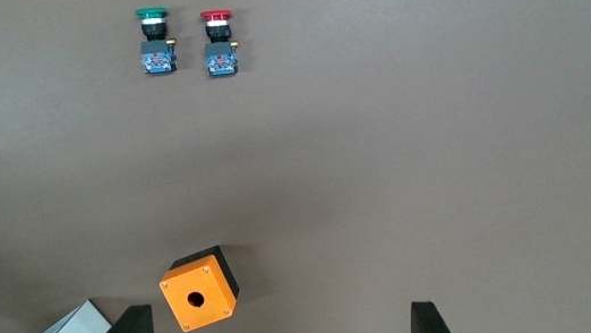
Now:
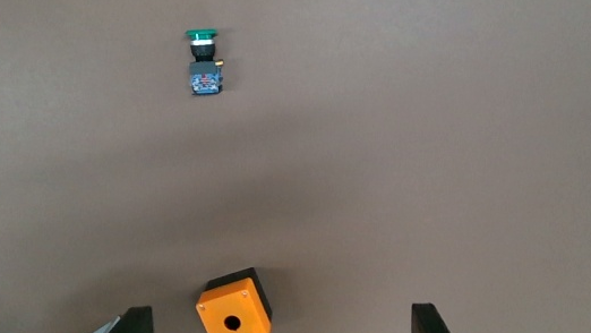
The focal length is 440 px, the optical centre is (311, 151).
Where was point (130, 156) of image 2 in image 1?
[90, 139]
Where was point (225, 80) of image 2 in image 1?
[179, 59]
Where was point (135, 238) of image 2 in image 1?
[99, 220]
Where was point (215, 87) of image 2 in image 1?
[168, 66]
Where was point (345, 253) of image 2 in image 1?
[308, 227]
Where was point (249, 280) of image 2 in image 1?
[212, 257]
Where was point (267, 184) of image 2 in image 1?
[226, 160]
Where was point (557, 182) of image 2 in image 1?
[513, 148]
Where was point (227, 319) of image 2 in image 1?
[190, 296]
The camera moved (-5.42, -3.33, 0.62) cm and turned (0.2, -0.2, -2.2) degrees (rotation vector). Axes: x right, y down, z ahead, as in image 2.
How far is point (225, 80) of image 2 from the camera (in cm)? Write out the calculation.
Match in image 1: (179, 59)
Lens distortion: small
Corrected for the turn = (179, 59) rotated by (-0.2, 0.2, 2.2) degrees = (184, 56)
Shift in x = 184 - 225 = -41 px
Pixels from centre = 184 - 311 = -127 px
Depth = (focal length × move right - pixels from centre × move ahead) / shift = (440 × (-5.42) - (-127) × 0.62) / (-41) = (-2384.8 - (-78.74)) / (-41) = -2306.06 / (-41) = 56.2 cm
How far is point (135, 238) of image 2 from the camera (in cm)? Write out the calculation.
Match in image 1: (99, 220)
Lens distortion: small
Corrected for the turn = (99, 220) rotated by (-0.2, 0.2, 2.2) degrees = (98, 213)
Shift in x = 98 - 135 = -37 px
Pixels from centre = 98 - 311 = -213 px
Depth = (focal length × move right - pixels from centre × move ahead) / shift = (440 × (-5.42) - (-213) × 0.62) / (-37) = (-2384.8 - (-132.06)) / (-37) = -2252.74 / (-37) = 60.9 cm
